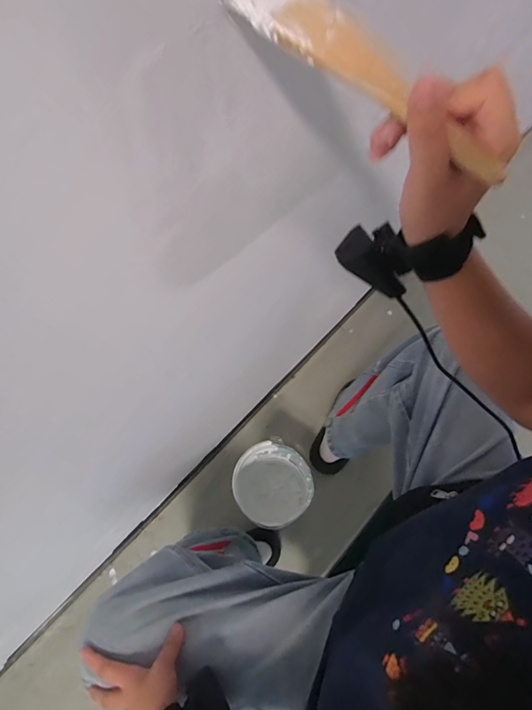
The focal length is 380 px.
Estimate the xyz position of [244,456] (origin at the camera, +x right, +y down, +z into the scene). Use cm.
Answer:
(-4.4, 20.3, 76.8)

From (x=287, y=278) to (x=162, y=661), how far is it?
789 mm

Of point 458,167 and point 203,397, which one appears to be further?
point 203,397

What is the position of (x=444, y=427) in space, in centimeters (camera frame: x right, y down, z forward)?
(26.6, 10.8, 57.2)

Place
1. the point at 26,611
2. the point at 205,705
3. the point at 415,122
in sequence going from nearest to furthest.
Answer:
1. the point at 415,122
2. the point at 205,705
3. the point at 26,611

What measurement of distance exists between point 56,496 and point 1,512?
5.46 inches

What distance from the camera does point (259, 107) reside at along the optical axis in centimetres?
31.8

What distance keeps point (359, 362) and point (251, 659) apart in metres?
0.749

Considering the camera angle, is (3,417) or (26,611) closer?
(26,611)

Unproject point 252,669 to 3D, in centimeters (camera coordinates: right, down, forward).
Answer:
(-1.5, 35.6, 43.4)

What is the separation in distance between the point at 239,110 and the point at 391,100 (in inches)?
5.43

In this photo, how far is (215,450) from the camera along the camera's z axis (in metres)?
0.975

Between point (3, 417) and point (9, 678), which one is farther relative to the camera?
point (3, 417)

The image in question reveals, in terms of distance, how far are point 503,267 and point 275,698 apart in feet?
5.496

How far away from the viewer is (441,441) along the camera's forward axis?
57.0 centimetres

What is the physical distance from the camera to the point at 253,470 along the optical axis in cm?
93.9

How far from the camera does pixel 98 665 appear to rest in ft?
1.411

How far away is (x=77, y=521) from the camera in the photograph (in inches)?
41.39

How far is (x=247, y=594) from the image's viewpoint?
501mm

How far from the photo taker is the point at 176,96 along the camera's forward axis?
0.266 metres

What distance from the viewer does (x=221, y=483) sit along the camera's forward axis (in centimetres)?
94.3

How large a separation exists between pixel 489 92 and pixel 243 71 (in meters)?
0.175

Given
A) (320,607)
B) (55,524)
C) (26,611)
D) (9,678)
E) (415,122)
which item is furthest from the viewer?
(55,524)
